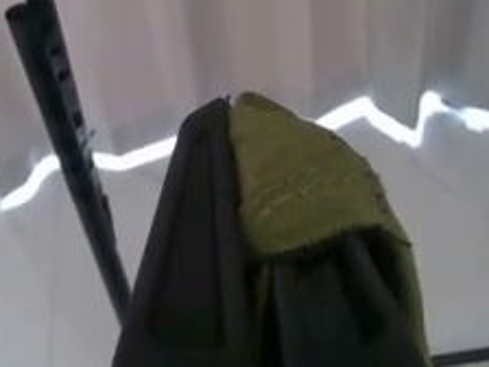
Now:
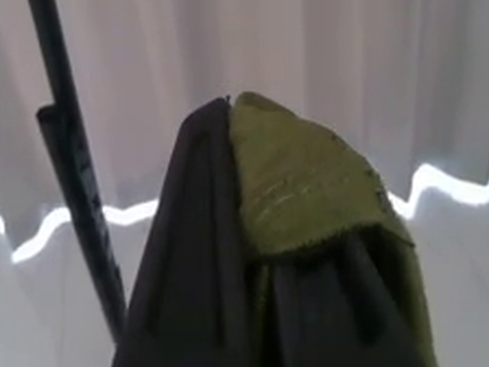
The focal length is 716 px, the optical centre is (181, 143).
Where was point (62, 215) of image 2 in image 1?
[51, 162]
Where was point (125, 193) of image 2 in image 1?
[120, 138]
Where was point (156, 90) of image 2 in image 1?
[150, 24]
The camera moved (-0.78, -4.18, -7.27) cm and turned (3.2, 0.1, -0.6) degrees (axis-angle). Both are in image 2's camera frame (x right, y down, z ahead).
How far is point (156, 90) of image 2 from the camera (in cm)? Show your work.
Same point in image 1: (150, 24)
Lens distortion: small
Without the rotation = (150, 24) rotated by (-3.2, -0.1, 0.6) degrees = (150, 64)
Parallax in y = 64 − 90 = -26 px
Pixels from centre = 64 − 143 = -79 px
Depth = (focal length × move down − pixels from centre × move ahead) ÷ parallax = (716 × (-4.18) − (-79) × (-7.27)) ÷ (-26) = (-2992.88 − 574.33) ÷ (-26) = -3567.21 ÷ (-26) = 137.2 cm
